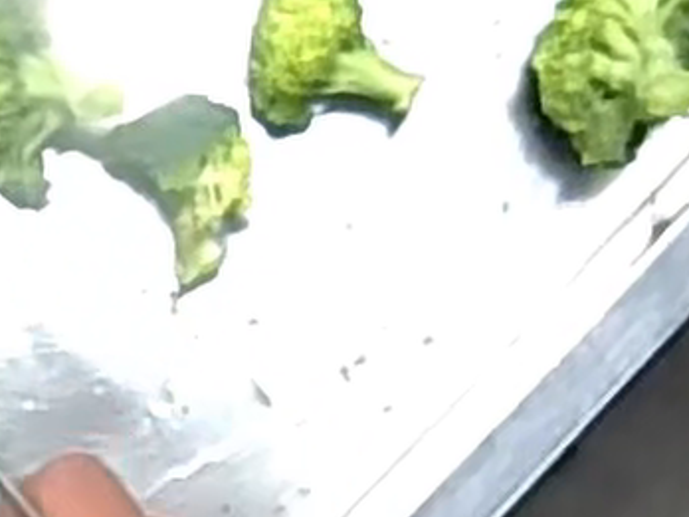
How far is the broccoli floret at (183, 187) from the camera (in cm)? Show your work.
Opposite edges: (122, 123), (215, 277)
Actual size ≈ 5.4 cm
Size in the image = √((215 − 122)² + (277 − 123)²) = 180 px
Focal length ≈ 1550 px
Depth = focal length × actual size / size in the image = 1550 × 5.4 / 180 = 46.5 cm
